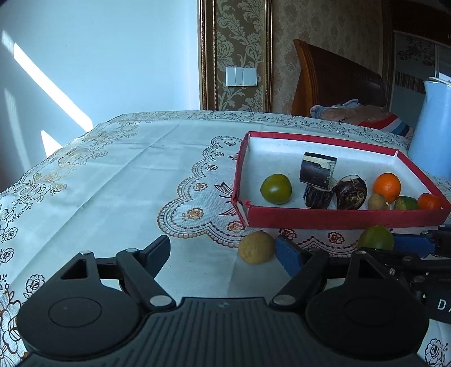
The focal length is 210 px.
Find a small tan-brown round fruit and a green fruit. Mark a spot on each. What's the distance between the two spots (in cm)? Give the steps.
Small tan-brown round fruit: at (256, 247), depth ≈ 16.1 cm
Green fruit: at (276, 189), depth ≈ 22.1 cm
Offset in the image plane ≈ 5.5 cm
Depth offset = 22.1 - 16.1 = 6.0 cm
Straight-line distance = √(offset in the image plane² + depth offset²) = √(5.5² + 6.0²) = 8.1 cm
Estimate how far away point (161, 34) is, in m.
0.65
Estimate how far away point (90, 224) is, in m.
0.20
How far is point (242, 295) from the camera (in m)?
0.14
